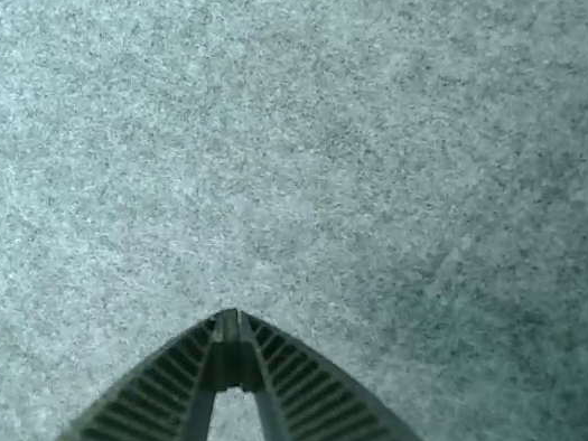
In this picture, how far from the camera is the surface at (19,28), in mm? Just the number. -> 240
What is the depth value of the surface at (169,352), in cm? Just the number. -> 10.9
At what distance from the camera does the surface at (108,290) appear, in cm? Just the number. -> 22.0
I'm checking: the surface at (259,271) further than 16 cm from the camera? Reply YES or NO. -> YES.
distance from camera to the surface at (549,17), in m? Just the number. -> 0.226
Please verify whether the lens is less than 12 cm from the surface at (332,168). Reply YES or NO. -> NO.
